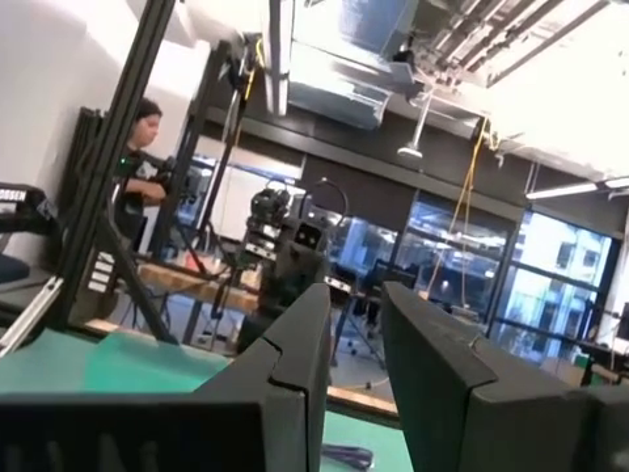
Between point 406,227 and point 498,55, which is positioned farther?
point 406,227

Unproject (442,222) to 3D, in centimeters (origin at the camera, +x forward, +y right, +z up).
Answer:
(463.7, 140.0, 15.2)

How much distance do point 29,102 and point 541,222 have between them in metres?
5.105

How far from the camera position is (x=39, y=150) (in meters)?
3.502

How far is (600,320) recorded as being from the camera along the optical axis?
449.4 centimetres

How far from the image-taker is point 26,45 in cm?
355.5

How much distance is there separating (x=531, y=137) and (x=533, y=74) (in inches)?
39.95

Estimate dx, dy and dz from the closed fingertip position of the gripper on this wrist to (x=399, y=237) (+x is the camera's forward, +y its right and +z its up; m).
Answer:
(4.497, 0.905, -0.002)

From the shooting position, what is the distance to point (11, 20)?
3.577 metres

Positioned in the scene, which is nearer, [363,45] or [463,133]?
[363,45]

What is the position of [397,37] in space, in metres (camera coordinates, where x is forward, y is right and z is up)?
(3.404, 0.675, 1.605)

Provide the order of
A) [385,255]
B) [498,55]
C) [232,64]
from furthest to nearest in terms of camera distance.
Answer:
[385,255] > [232,64] > [498,55]

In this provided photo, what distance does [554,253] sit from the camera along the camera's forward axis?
4.651 meters

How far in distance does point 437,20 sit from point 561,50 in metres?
0.971

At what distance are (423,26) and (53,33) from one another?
10.140 ft

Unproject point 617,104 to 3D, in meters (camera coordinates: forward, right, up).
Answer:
(3.456, 2.532, 1.098)

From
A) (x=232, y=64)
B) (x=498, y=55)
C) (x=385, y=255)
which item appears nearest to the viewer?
(x=498, y=55)

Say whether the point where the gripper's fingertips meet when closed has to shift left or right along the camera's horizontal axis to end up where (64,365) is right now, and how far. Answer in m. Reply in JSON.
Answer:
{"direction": "left", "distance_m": 0.387}

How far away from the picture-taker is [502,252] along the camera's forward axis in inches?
182.33

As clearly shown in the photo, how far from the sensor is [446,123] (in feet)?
15.335

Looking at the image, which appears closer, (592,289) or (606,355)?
(606,355)

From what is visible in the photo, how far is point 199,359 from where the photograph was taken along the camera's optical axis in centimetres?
69.0

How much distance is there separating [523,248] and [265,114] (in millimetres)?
3207

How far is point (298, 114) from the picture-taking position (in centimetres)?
471.3

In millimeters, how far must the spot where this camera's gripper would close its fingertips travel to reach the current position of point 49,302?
747

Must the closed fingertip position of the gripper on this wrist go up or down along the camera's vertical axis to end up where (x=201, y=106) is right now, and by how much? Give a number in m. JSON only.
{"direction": "up", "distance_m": 1.139}

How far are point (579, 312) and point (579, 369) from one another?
1035 millimetres
